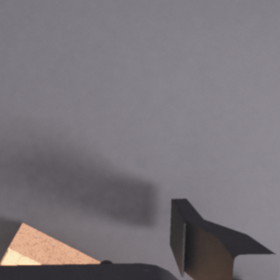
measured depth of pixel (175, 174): 166 mm
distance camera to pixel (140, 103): 156 mm
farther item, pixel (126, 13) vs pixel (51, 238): pixel (51, 238)
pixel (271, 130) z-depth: 163 mm
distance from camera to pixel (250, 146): 165 mm
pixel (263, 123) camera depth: 162 mm
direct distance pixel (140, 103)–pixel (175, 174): 39 mm
